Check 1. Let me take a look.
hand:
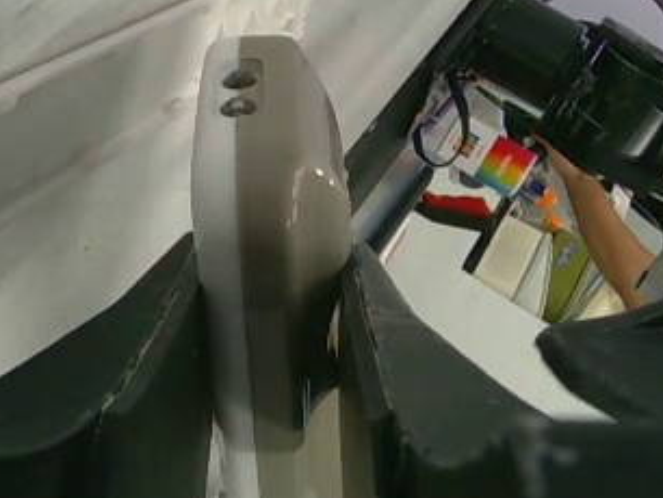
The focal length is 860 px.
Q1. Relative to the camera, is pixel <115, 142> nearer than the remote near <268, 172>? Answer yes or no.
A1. no

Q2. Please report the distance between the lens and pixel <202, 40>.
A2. The distance between the camera and pixel <202, 40> comes out to 164 mm.

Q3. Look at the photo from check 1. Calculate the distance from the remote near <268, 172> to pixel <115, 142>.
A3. The estimated distance from pixel <115, 142> to the remote near <268, 172> is 52 mm.

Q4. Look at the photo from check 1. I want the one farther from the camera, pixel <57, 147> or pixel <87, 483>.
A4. Between pixel <57, 147> and pixel <87, 483>, the greater distance from the camera belongs to pixel <57, 147>.

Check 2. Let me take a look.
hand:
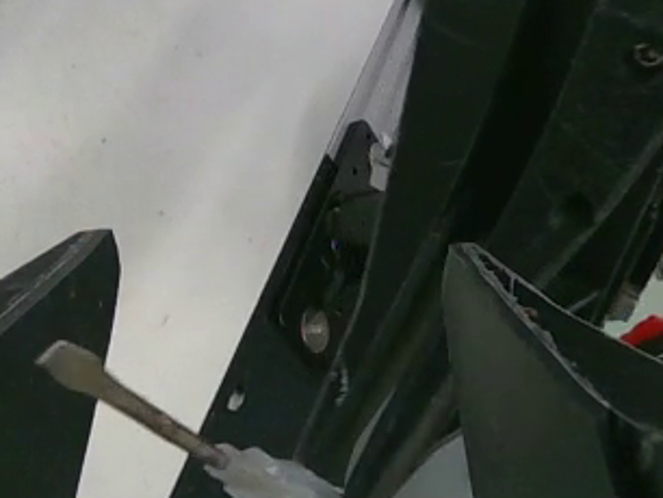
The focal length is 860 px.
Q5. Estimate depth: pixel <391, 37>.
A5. Along the camera's viewing axis, pixel <391, 37> is 722 mm out.

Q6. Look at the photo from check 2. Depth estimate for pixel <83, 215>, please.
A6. The picture puts pixel <83, 215> at a depth of 420 mm.

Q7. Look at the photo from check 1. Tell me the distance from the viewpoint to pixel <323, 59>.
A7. Pixel <323, 59> is at a depth of 266 mm.

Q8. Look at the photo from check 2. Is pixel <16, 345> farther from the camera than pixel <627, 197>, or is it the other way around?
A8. Of pixel <16, 345> and pixel <627, 197>, the more remote from the camera is pixel <627, 197>.

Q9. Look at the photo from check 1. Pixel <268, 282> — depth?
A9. The camera sees pixel <268, 282> at a depth of 120 mm.

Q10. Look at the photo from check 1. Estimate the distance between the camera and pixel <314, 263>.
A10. The distance between the camera and pixel <314, 263> comes out to 125 mm.

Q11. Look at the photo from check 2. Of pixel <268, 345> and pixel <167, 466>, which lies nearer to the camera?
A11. Looking at pixel <268, 345> and pixel <167, 466>, what sits nearer the lens is pixel <167, 466>.

